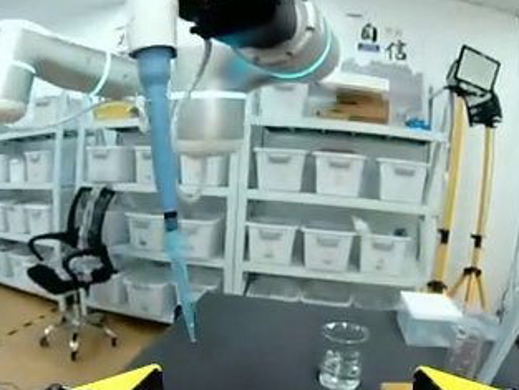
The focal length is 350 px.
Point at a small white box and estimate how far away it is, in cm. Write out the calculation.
Pixel: (281, 166)
Edge pixels: (258, 168), (303, 170)
Size in the image = sqrt((303 - 258)**2 + (170 - 168)**2) = 45 px
Physical size ~ 24.8 cm
Depth = focal length * physical size / size in the image = 350 * 24.8 / 45 = 192.9 cm
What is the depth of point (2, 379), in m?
1.29
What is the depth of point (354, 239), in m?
2.01
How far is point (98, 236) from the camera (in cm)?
177.2
